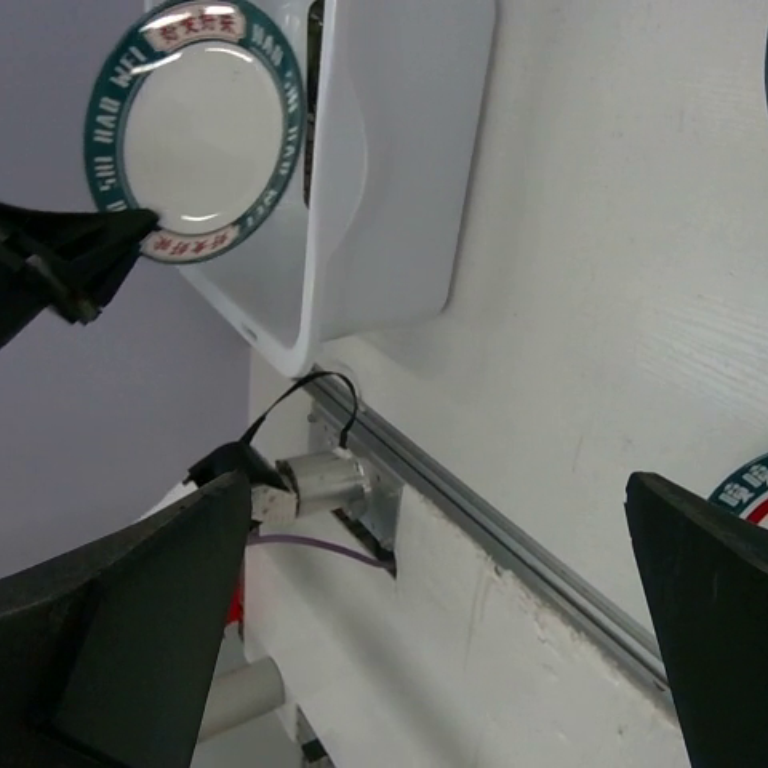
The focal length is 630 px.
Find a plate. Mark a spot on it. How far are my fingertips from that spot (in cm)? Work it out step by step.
Where the fingertips would meet: pixel (434, 487), depth ≈ 14.9 cm
Plate: pixel (196, 111), depth ≈ 47.9 cm
Ahead = object depth - fingertip depth = 47.9 - 14.9 = 33.0 cm
Right of the fingertips ≈ -18.8 cm
Down from the fingertips ≈ -23.6 cm
Total distance = √(ahead² + right² + down²) = √(33.0² + (-18.8)² + (-23.6)²) = 44.7 cm
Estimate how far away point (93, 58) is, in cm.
65.2
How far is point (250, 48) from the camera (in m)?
0.461
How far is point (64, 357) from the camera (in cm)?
75.1
